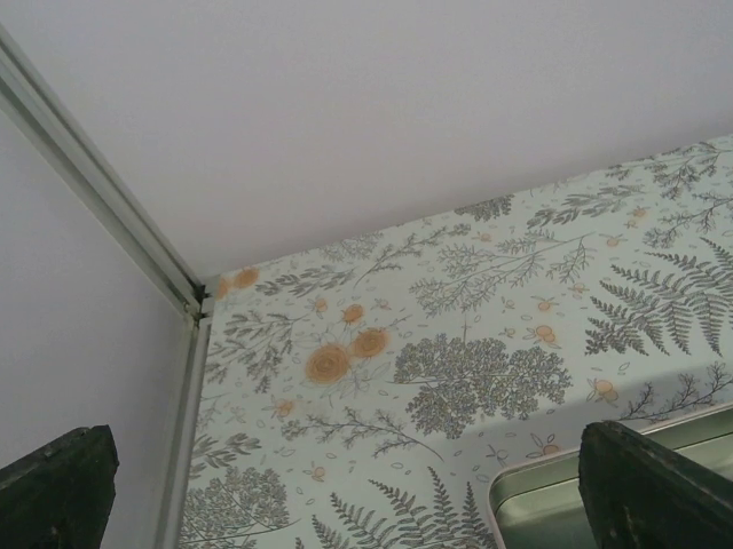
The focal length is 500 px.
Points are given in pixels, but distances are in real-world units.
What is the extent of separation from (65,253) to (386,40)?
0.32 meters

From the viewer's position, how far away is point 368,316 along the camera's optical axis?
44.8 cm

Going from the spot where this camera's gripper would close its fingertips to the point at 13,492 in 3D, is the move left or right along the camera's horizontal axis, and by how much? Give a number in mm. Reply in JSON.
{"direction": "left", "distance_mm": 44}

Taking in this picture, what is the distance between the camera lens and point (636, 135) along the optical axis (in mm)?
486

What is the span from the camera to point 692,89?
46.0 centimetres

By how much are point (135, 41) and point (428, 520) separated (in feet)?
1.36

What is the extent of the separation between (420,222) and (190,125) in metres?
0.24

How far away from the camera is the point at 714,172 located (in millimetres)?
453

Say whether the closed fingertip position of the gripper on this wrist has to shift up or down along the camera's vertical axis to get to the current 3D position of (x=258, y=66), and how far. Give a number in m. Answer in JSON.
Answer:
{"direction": "up", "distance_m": 0.207}

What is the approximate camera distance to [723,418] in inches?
11.36

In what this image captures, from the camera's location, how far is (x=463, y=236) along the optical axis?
1.588 feet

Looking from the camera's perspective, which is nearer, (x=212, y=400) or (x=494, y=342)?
(x=494, y=342)

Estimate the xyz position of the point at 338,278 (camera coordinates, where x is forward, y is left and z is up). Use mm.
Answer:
(489, 29, -4)

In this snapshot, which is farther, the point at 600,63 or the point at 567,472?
the point at 600,63

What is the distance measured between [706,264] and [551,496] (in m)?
0.22

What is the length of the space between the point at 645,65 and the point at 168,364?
1.712ft

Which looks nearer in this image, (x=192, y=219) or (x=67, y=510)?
(x=67, y=510)

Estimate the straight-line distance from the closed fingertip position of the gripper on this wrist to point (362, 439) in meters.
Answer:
0.29

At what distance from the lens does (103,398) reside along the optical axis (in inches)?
15.48

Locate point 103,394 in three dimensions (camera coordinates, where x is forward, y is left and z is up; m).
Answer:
(0.394, 0.217, -0.099)

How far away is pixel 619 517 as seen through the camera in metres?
0.09

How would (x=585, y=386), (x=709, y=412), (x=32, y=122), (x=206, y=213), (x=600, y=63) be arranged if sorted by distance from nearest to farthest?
(x=709, y=412) < (x=585, y=386) < (x=32, y=122) < (x=600, y=63) < (x=206, y=213)

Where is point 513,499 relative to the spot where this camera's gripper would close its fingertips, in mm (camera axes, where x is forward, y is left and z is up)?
(216, -95, -105)

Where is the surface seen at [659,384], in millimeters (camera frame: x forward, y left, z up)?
(342, -195, -74)

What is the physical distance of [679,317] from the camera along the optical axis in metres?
0.37

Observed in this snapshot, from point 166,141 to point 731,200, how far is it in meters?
0.49

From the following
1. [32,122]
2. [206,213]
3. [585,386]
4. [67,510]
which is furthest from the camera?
[206,213]
